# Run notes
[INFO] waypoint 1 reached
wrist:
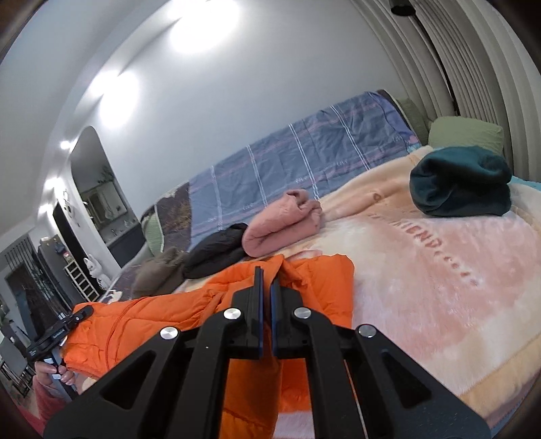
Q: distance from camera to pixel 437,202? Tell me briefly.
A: It's roughly 0.31 metres from the lens.
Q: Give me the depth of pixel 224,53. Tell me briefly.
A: 1.27 metres or so.
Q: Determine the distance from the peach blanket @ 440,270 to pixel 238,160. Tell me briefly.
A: Somewhere around 1.34 metres.
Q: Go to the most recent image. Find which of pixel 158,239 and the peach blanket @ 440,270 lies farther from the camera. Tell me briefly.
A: That would be pixel 158,239.
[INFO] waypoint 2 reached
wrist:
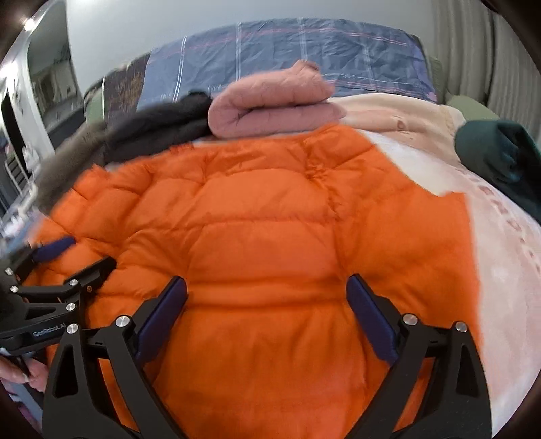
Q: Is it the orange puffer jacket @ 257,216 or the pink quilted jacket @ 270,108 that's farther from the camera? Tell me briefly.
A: Probably the pink quilted jacket.
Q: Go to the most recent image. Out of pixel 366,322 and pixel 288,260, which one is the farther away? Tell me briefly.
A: Pixel 288,260 is more distant.
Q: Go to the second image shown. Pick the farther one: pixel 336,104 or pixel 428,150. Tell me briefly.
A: Pixel 428,150 is deeper.
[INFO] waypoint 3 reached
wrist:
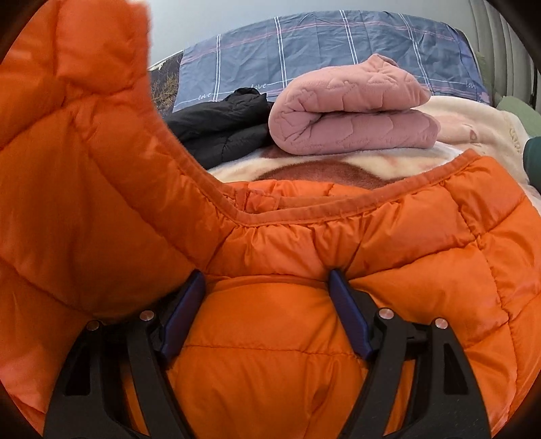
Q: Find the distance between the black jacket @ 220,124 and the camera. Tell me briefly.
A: Roughly 0.27 metres from the viewpoint.
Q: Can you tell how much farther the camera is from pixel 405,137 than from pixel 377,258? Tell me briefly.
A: My estimate is 0.10 metres.
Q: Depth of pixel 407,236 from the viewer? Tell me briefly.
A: Estimated at 0.08 metres.
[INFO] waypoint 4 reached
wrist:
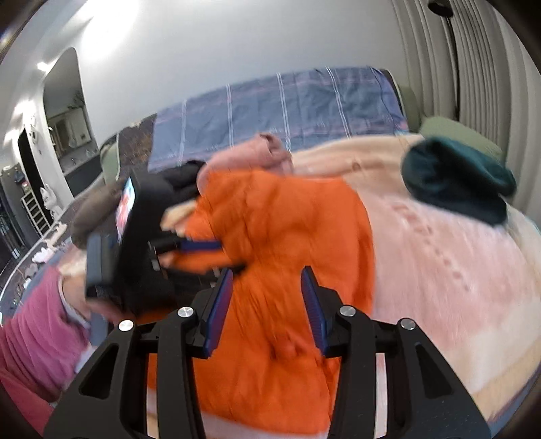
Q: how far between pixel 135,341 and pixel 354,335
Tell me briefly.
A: roughly 0.08 metres
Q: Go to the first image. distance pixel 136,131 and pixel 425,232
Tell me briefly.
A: approx 2.26 metres
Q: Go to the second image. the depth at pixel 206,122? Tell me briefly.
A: It's 0.33 metres away.
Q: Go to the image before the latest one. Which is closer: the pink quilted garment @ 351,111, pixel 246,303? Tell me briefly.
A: Pixel 246,303, by the look of it.
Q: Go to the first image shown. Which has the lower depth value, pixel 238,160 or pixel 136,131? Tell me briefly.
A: It looks like pixel 238,160 is nearer.
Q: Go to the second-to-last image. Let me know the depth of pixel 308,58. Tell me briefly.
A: Roughly 0.69 metres from the viewpoint.
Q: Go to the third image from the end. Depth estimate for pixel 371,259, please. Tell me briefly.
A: It's about 0.10 metres away.
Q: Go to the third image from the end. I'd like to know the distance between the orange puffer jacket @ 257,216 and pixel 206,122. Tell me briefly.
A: Around 0.28 metres.
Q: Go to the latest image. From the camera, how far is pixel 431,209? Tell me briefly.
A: About 0.28 metres from the camera.
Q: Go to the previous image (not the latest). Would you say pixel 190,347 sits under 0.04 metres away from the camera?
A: no
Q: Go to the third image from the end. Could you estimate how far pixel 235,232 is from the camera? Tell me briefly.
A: About 0.12 metres from the camera.
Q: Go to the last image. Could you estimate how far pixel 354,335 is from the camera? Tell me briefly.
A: About 0.06 metres.
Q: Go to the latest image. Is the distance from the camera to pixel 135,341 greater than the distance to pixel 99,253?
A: no
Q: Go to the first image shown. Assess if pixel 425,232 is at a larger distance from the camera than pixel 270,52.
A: no
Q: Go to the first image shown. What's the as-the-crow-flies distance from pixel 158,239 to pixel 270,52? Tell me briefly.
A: roughly 1.85 metres
